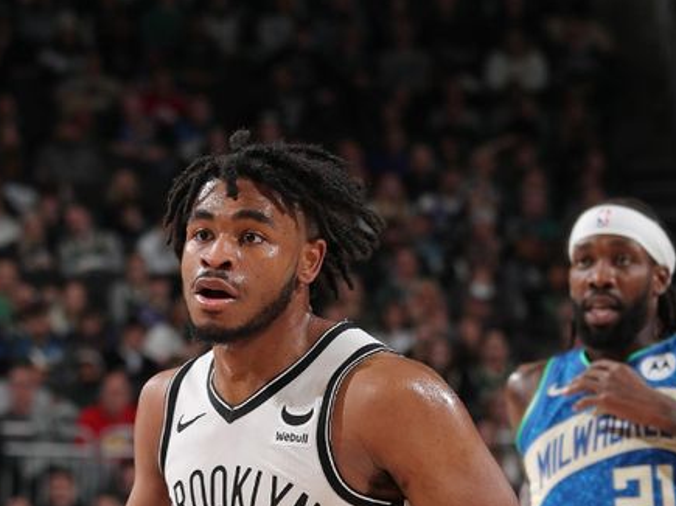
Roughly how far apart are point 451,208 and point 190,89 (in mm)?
2721

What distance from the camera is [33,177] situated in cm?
1558

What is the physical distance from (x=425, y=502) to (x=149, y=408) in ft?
2.68

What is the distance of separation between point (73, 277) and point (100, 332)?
3.02 feet

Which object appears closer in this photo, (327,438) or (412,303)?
(327,438)

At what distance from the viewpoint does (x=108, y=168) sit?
1566 centimetres

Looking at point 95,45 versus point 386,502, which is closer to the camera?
point 386,502

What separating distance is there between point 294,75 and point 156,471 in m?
12.0

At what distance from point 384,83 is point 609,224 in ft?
36.7

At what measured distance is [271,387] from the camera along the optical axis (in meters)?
4.25

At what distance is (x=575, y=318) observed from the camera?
571 cm

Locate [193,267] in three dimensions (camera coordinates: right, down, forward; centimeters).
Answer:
(-30, 3, 419)

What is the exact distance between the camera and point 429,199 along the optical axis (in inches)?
598

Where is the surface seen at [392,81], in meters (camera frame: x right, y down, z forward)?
(0.45, -1.42, 16.71)

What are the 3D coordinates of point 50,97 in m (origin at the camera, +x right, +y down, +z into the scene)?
(-2.36, -1.28, 16.48)

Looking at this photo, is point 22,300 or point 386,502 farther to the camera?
point 22,300

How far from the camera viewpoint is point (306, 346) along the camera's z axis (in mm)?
4329

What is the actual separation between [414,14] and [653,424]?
1240 centimetres

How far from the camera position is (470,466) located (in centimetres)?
398

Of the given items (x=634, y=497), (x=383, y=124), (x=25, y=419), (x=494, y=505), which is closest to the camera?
(x=494, y=505)

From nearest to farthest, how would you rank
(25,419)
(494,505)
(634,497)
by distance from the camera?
(494,505), (634,497), (25,419)

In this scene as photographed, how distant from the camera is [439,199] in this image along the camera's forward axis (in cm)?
1518

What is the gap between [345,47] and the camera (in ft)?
54.9
